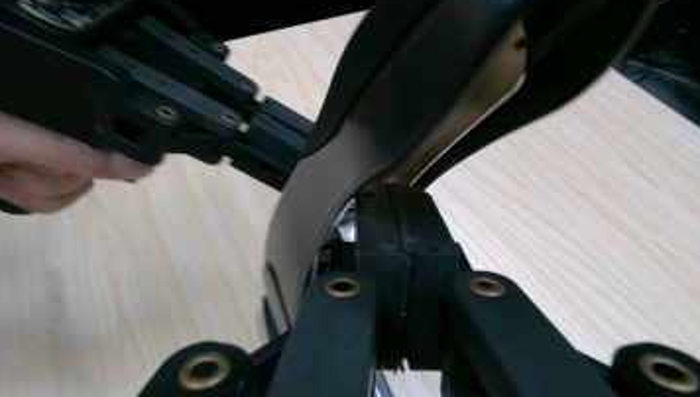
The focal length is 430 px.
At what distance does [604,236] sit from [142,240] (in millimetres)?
340

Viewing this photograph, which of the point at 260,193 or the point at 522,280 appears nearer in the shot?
the point at 522,280

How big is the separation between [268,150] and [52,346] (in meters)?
0.19

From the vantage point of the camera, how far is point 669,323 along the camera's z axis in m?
0.29

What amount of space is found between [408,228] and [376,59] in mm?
33

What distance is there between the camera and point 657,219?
13.48 inches

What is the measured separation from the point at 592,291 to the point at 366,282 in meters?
0.28

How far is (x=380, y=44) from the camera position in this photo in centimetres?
7.5

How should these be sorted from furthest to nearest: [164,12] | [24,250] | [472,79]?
[24,250] > [164,12] > [472,79]

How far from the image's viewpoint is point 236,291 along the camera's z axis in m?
0.28

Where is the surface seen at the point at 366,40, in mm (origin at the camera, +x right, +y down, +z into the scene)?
(3, -29, 77)

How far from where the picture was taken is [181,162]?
34.1 cm

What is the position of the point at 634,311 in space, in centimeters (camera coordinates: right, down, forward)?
(19.4, 7.7, 29.0)

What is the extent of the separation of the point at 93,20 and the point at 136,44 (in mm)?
19

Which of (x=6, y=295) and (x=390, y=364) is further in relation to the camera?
(x=6, y=295)

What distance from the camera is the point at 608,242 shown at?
324 millimetres

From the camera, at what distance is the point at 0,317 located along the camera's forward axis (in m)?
0.26

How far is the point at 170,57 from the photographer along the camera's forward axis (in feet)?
0.53

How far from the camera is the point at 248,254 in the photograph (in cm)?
29.4

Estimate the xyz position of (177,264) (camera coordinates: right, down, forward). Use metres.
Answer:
(-0.114, 0.044, 0.285)

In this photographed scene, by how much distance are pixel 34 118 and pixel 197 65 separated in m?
0.06

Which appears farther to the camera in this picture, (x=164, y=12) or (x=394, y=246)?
(x=164, y=12)

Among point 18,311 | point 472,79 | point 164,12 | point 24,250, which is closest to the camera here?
point 472,79
